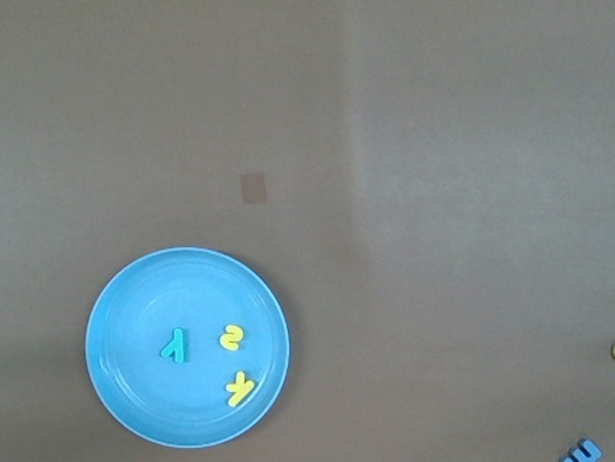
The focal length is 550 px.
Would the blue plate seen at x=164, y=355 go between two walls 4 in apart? no
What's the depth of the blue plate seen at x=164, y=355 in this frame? 54.6 cm
